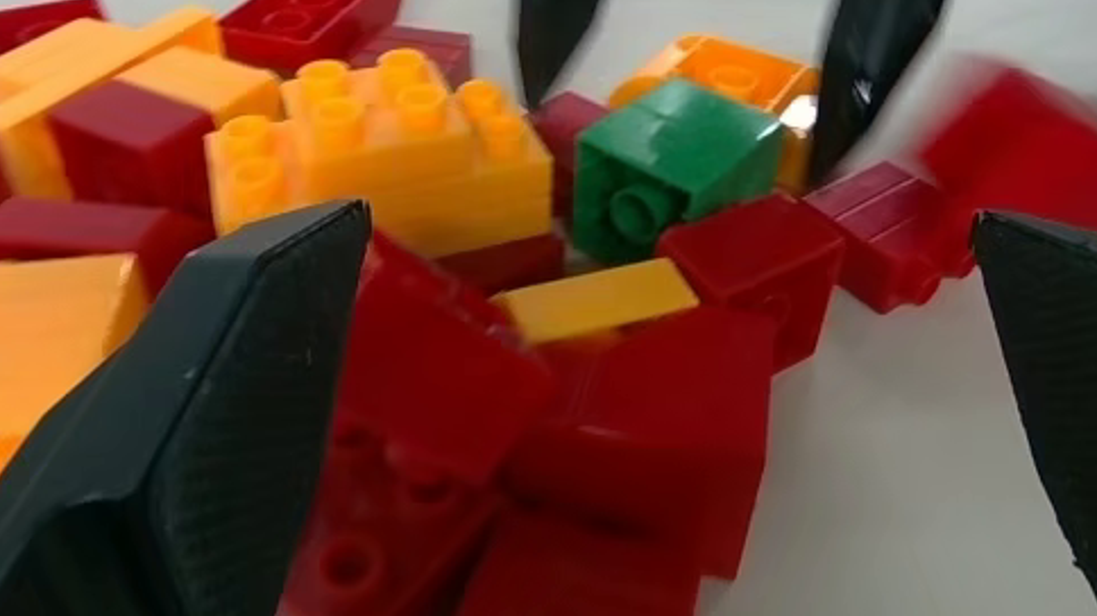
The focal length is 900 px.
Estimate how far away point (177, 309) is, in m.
0.070
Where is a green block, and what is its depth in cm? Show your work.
Location: (687, 152)
Opposite edges: (574, 214), (759, 114)
Apparent size = sqrt((759 - 574)^2 + (214 - 114)^2) = 210 px
True size ≈ 4.2 cm
Distance = focal length * true size / apparent size = 900 * 4.2 / 210 = 18.0 cm
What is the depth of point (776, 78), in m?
0.193
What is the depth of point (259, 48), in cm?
21.3
